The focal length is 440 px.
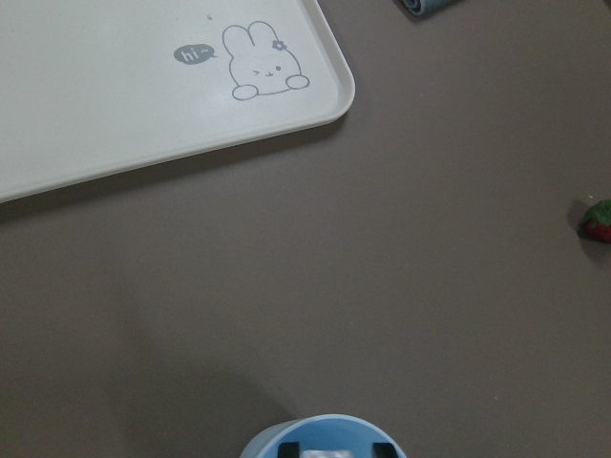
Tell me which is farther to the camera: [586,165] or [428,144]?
[586,165]

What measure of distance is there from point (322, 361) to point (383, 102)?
201 mm

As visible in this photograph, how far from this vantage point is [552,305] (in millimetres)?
329

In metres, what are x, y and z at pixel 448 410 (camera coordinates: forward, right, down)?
(0.282, 0.090, 0.114)

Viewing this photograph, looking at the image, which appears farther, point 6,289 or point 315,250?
point 315,250

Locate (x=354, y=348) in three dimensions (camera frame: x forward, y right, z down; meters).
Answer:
(0.279, 0.031, 0.074)

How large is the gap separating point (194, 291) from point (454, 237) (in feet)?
0.617

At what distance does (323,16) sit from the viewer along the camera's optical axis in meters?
0.343

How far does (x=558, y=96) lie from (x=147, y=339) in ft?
1.302

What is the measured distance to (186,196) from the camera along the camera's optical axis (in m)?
0.280

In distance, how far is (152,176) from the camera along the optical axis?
27.8cm

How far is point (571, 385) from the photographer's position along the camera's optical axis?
312mm

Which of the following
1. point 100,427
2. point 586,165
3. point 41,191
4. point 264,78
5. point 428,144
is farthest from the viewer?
point 586,165

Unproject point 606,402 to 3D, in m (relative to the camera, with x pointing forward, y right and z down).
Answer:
(0.316, 0.215, 0.122)

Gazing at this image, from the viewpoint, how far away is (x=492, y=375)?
0.978ft

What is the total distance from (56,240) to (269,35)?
208mm

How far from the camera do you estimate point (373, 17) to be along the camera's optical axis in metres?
0.371

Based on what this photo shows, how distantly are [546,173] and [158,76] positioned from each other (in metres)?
0.312

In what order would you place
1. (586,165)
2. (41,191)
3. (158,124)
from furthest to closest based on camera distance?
(586,165) → (158,124) → (41,191)

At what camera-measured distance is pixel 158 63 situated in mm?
303

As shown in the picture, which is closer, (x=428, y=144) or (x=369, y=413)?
(x=369, y=413)

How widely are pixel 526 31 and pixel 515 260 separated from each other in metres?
0.235

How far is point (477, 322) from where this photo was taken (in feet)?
1.009
